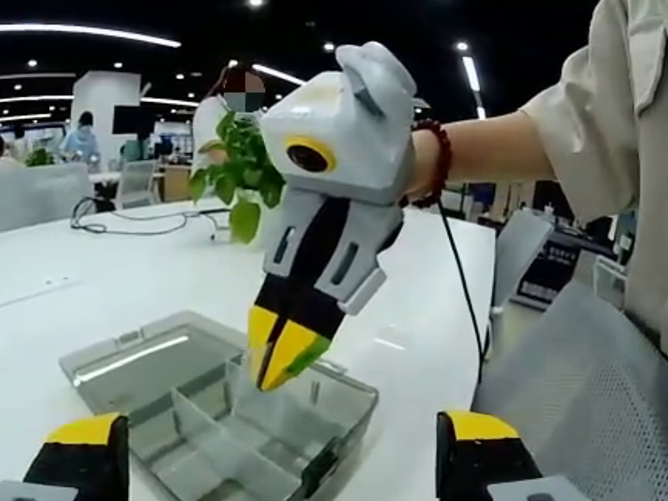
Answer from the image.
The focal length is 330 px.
Distance from camera to the spot at pixel (36, 100) minus distance to the spot at pixel (479, 128): what is it?
A. 3307 millimeters
B. 6445 millimeters
Answer: A
From the camera, how far is the spot at pixel (460, 403)?
A. 883 millimeters
B. 294 millimeters
C. 1529 millimeters
D. 510 millimeters
Answer: B
How much is the distance from the spot at pixel (479, 128) to the spot at pixel (460, 403)?
A. 67 millimeters
B. 260 millimeters
C. 34 millimeters
D. 132 millimeters
Answer: B
